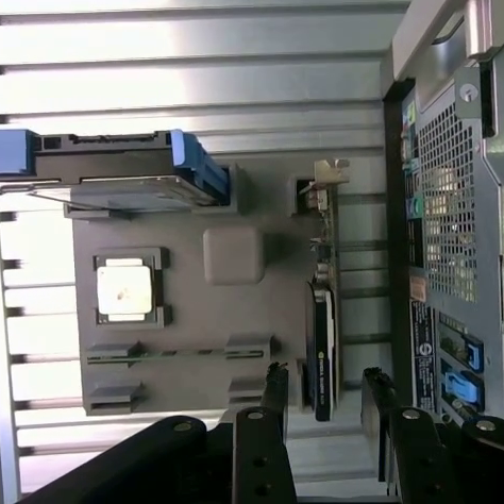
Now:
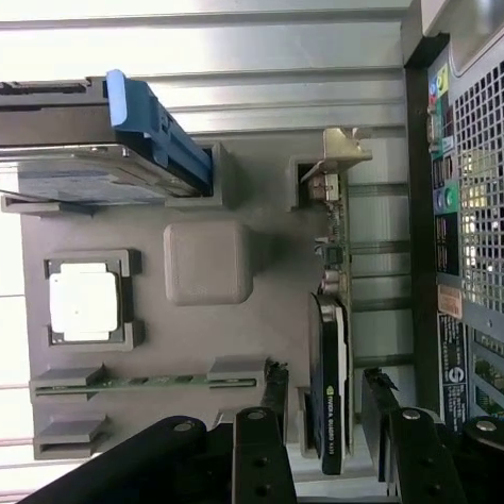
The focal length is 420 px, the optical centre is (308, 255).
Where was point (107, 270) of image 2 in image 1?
[144, 264]
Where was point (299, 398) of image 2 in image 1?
[297, 367]
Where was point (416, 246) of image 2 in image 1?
[392, 244]
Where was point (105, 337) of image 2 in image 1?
[142, 318]
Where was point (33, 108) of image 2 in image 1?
[119, 152]
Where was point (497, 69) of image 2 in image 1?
[443, 113]
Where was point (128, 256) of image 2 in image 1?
[160, 253]
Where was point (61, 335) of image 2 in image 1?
[106, 316]
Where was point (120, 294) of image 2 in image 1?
[154, 283]
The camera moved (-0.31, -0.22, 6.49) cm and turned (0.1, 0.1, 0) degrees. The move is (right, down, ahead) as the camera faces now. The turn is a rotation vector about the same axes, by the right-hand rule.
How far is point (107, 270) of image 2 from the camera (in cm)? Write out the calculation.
In image 1: (144, 264)
Lens distortion: small
With the camera's turn undone = (144, 264) rotated by (-0.1, -0.1, 0) degrees = (143, 265)
Disparity in x = 143 - 107 = 36 px
Pixels from centre = 143 - 308 = -165 px
Depth = (focal length * move right - pixels from centre * move ahead) / disparity = (420 * (-0.31) - (-165) * 6.49) / 36 = (-130.2 - (-1070.85)) / 36 = 940.65 / 36 = 26.1 cm
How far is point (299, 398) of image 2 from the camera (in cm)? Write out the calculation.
In image 1: (297, 367)
Lens distortion: small
With the camera's turn undone = (297, 367) rotated by (-0.1, -0.1, 0) degrees = (296, 368)
Disparity in y = 368 - 398 = -30 px
Pixels from centre = 368 - 255 = 113 px
Depth = (focal length * move down - pixels from centre * move ahead) / disparity = (420 * (-0.22) - 113 * 6.49) / (-30) = (-92.4 - 733.37) / (-30) = -825.77 / (-30) = 27.5 cm
